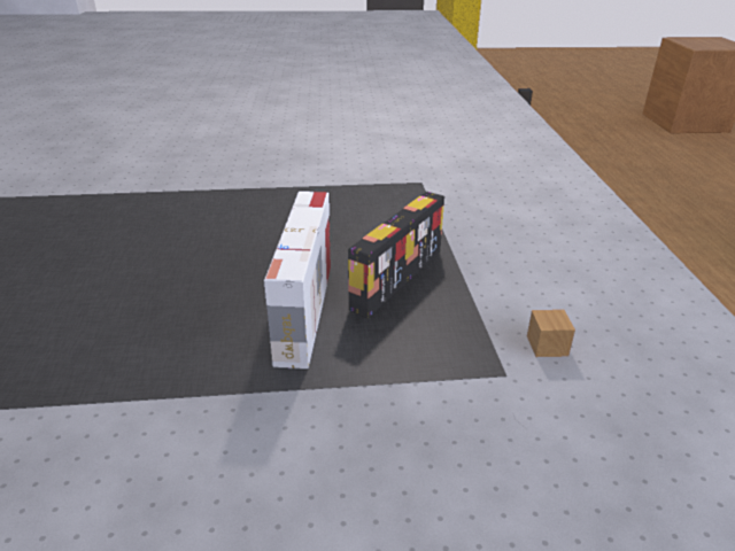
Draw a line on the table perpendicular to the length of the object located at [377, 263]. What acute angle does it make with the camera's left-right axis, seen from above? 33 degrees
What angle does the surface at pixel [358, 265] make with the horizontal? 90 degrees
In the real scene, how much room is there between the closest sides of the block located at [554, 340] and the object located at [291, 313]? 147 mm
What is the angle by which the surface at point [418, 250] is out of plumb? 0 degrees
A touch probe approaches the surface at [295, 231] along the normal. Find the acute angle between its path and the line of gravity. 0 degrees
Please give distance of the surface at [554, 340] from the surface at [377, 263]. 130 mm
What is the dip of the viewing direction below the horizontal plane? 33 degrees
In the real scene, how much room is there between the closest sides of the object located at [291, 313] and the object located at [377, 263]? 20 mm
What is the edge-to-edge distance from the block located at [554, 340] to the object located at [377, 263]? 104 mm
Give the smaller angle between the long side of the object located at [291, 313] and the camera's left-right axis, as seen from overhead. 86 degrees
